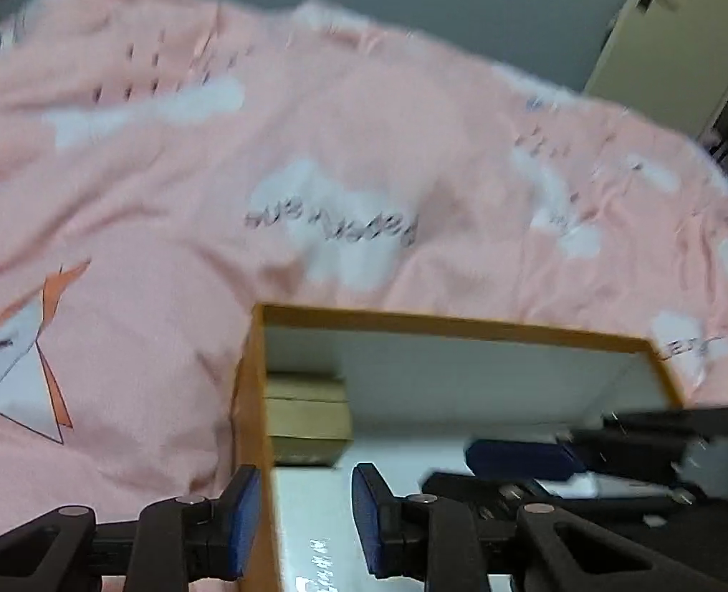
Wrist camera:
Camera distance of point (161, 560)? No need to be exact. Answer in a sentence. Along the camera's viewing axis, point (161, 560) is 7 cm out.
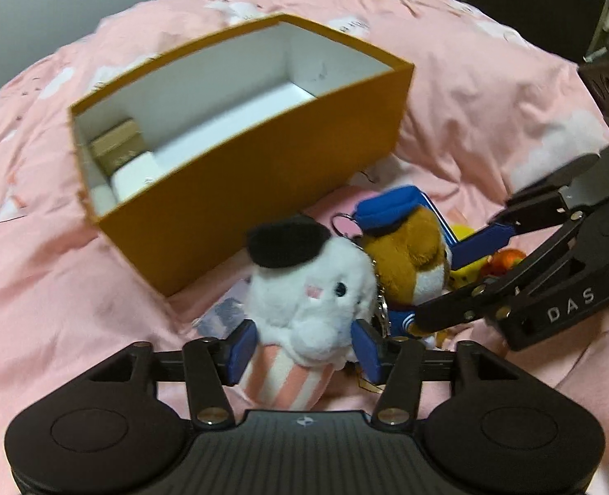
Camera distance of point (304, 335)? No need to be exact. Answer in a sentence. Along the camera's viewing axis, point (304, 335) is 13 cm out.
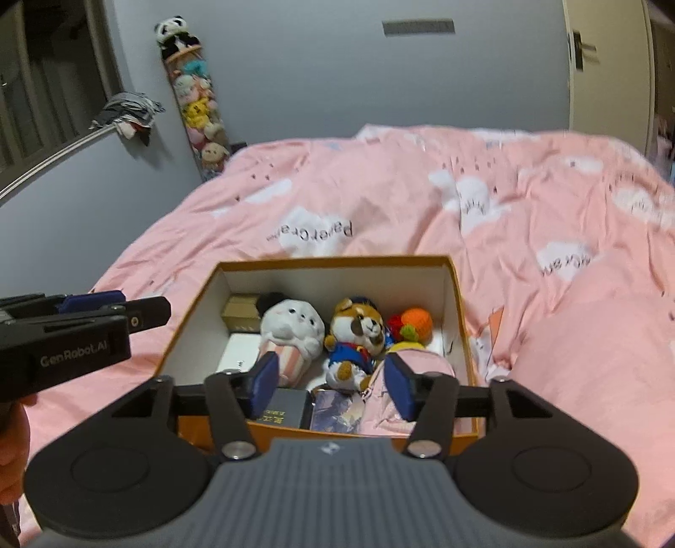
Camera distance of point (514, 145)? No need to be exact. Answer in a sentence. Along the camera's viewing axis, point (514, 145) is 76 cm out.
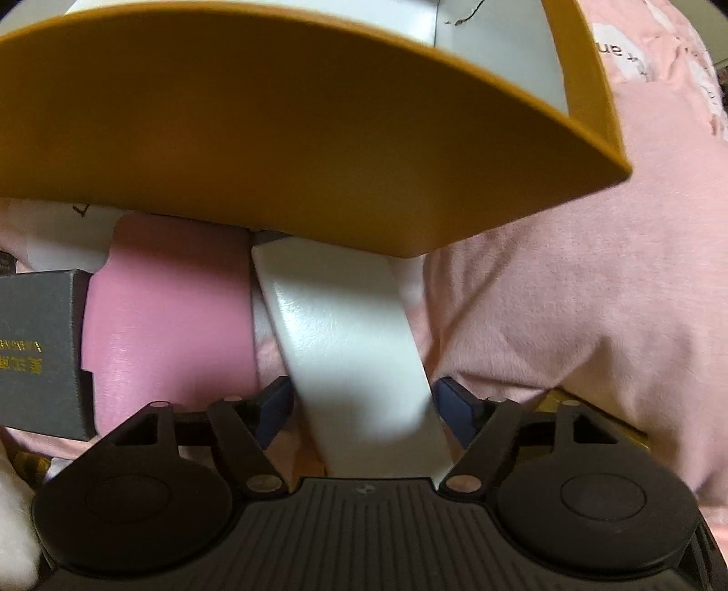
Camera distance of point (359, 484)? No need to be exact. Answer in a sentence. Along the camera's viewing axis, point (359, 484) is 6 cm out.
